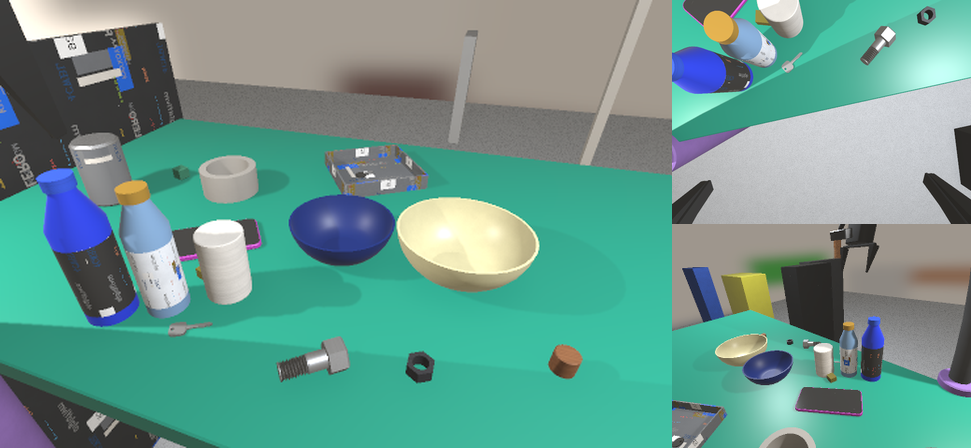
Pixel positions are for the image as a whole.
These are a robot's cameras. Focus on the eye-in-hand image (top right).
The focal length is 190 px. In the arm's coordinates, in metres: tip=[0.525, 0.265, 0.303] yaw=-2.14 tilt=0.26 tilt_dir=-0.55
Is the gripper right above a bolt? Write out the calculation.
Bolt: at (881, 41)
Spot straight below the gripper: (817, 110)
Offset right in the image ≈ 0.112 m
Offset up in the image ≈ 0.123 m
Image right, in the arm's axes = (cos(yaw), sin(yaw)) = (cos(-2.14), sin(-2.14)) = (-0.539, -0.842)
Image up, in the arm's axes = (-sin(yaw), cos(yaw)) = (0.842, -0.539)
Move = offset right × image right + offset up × image up = 0.112 × (-0.539, -0.842) + 0.123 × (0.842, -0.539) = (0.043, -0.161) m
Target = tip + move = (0.525, 0.265) + (0.043, -0.161) = (0.568, 0.104) m
Distance to move = √(0.043² + (-0.161)²) = 0.167 m
Lined up (within 0.02 m)? 0.167 ≥ 0.02, so no
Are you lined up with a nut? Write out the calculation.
Nut: at (930, 14)
Spot straight below the gripper: (817, 110)
Offset right in the image ≈ 0.208 m
Offset up in the image ≈ 0.172 m
Image right, in the arm's axes = (cos(yaw), sin(yaw)) = (cos(-2.14), sin(-2.14)) = (-0.539, -0.842)
Image up, in the arm's axes = (-sin(yaw), cos(yaw)) = (0.842, -0.539)
Move = offset right × image right + offset up × image up = 0.208 × (-0.539, -0.842) + 0.172 × (0.842, -0.539) = (0.033, -0.268) m
Target = tip + move = (0.525, 0.265) + (0.033, -0.268) = (0.558, -0.003) m
Distance to move = √(0.033² + (-0.268)²) = 0.270 m
Lined up (within 0.02 m)? 0.270 ≥ 0.02, so no
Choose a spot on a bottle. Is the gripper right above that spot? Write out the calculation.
Bottle: at (740, 39)
Spot straight below the gripper: (817, 110)
Offset right in the image ≈ -0.086 m
Offset up in the image ≈ 0.101 m
Image right, in the arm's axes = (cos(yaw), sin(yaw)) = (cos(-2.14), sin(-2.14)) = (-0.539, -0.842)
Image up, in the arm's axes = (-sin(yaw), cos(yaw)) = (0.842, -0.539)
Move = offset right × image right + offset up × image up = -0.086 × (-0.539, -0.842) + 0.101 × (0.842, -0.539) = (0.131, 0.018) m
Target = tip + move = (0.525, 0.265) + (0.131, 0.018) = (0.656, 0.283) m
Distance to move = √(0.131² + 0.018²) = 0.132 m
Lined up (within 0.02 m)? 0.132 ≥ 0.02, so no
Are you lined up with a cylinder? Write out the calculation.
Cylinder: at (783, 16)
Spot straight below the gripper: (817, 110)
Offset right in the image ≈ -0.045 m
Offset up in the image ≈ 0.143 m
Image right, in the arm's axes = (cos(yaw), sin(yaw)) = (cos(-2.14), sin(-2.14)) = (-0.539, -0.842)
Image up, in the arm's axes = (-sin(yaw), cos(yaw)) = (0.842, -0.539)
Move = offset right × image right + offset up × image up = -0.045 × (-0.539, -0.842) + 0.143 × (0.842, -0.539) = (0.145, -0.039) m
Target = tip + move = (0.525, 0.265) + (0.145, -0.039) = (0.670, 0.226) m
Distance to move = √(0.145² + (-0.039)²) = 0.150 m
Lined up (within 0.02 m)? 0.150 ≥ 0.02, so no
